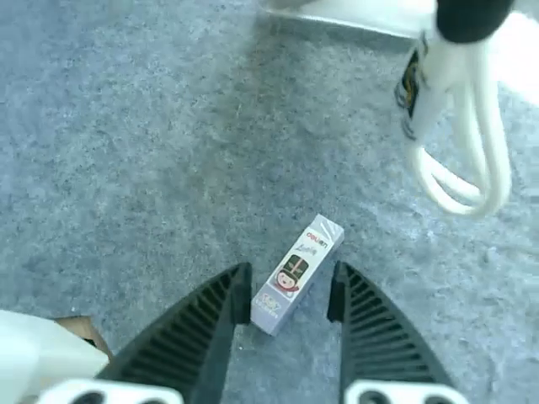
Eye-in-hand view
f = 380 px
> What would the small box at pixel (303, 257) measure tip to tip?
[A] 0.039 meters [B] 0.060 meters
B
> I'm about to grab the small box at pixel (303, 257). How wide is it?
0.017 meters
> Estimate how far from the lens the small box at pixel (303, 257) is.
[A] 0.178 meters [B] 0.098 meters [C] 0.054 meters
A
